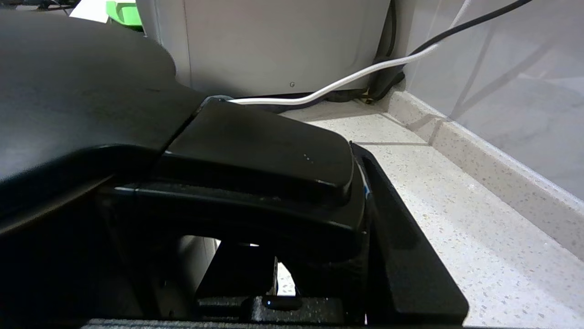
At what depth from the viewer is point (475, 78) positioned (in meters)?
0.398

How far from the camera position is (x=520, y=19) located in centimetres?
33.5

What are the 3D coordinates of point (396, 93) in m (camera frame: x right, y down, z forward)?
(0.185, -0.134, 0.528)

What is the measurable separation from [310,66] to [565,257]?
1.344 feet

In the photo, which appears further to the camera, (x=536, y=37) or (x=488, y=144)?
(x=488, y=144)

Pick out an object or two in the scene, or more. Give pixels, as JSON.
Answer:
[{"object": "kettle", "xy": [91, 91]}]

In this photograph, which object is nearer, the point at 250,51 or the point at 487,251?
the point at 487,251

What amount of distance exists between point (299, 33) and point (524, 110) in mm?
313

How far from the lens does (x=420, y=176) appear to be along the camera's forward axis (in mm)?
398

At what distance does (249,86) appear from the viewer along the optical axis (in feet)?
1.514

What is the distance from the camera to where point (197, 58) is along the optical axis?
1.312 ft

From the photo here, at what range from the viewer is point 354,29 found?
475mm

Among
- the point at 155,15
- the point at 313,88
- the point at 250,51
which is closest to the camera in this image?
the point at 155,15

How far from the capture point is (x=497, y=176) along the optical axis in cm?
37.6

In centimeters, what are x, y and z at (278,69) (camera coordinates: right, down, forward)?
(-2.5, -15.6, 46.5)

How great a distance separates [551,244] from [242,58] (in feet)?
1.464

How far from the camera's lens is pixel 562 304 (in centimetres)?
25.9

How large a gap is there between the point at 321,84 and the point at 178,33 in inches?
9.78
